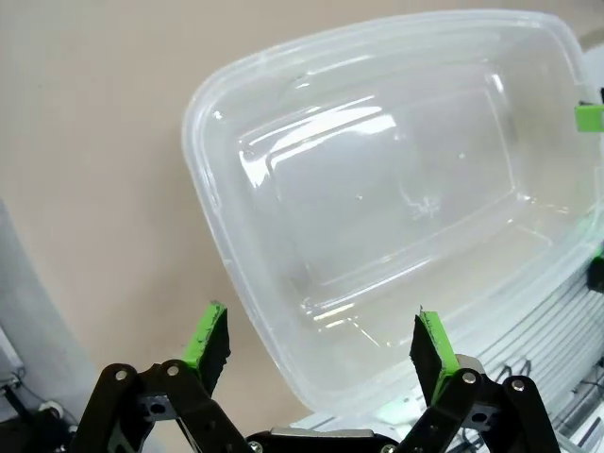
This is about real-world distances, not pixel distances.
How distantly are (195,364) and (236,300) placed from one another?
170 millimetres

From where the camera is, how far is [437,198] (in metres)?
0.29

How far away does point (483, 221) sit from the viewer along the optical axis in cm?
31.1

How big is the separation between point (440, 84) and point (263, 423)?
0.36 m

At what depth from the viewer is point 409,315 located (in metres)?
0.31

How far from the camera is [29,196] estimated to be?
0.723 ft

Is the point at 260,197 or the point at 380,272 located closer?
the point at 260,197

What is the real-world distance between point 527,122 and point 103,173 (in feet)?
1.36

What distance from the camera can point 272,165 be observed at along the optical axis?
0.26 meters

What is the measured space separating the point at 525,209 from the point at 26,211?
48.8 cm

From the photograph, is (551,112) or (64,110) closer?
(64,110)

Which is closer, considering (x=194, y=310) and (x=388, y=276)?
(x=194, y=310)

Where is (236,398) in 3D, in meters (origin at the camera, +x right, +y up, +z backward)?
(-0.060, -0.153, -0.284)

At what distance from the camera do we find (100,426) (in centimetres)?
6.9

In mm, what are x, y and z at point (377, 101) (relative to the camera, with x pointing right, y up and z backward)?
(64, 110, -271)

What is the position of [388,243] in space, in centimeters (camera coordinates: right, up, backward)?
(7.5, -1.1, -29.1)

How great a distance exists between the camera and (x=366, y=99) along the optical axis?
10.58 inches

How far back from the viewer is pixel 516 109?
304 millimetres

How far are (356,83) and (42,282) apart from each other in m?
0.32

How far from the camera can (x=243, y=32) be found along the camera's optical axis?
0.787 feet

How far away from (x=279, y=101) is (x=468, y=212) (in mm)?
204
